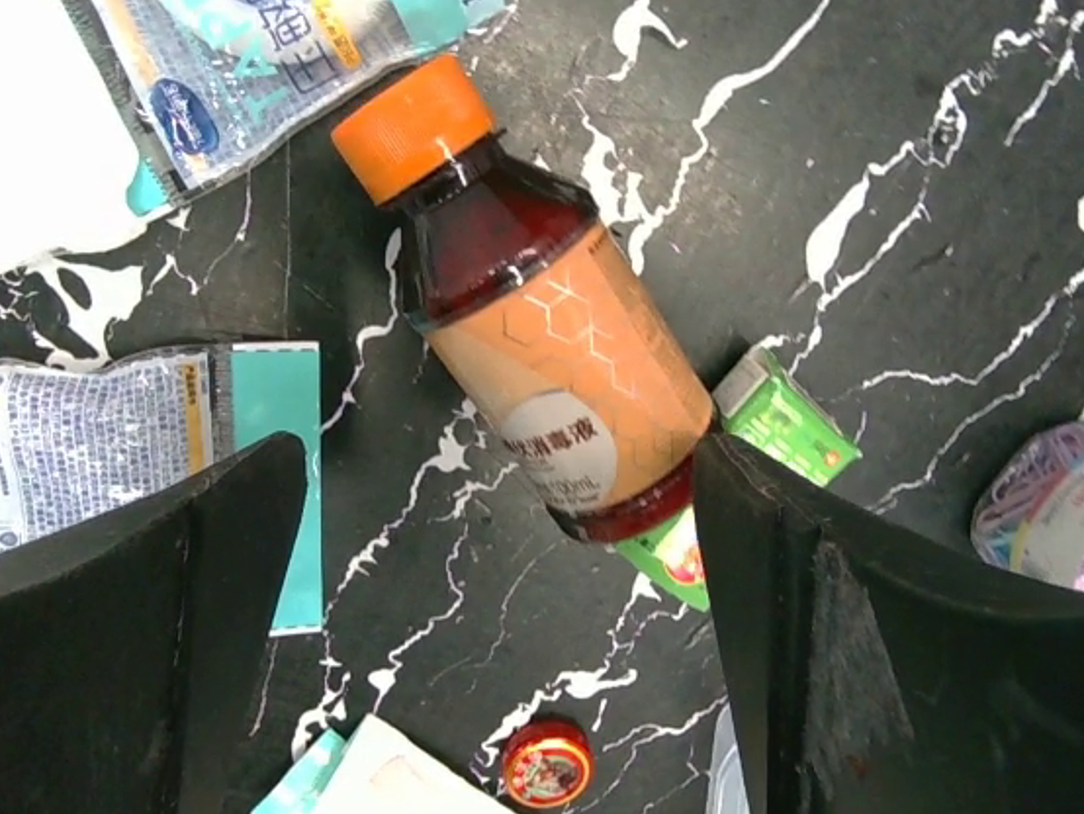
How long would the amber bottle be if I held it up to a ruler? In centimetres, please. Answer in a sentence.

I'd guess 9.8 centimetres.

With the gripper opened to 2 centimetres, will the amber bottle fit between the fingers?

no

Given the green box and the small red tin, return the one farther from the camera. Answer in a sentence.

My answer is the small red tin.

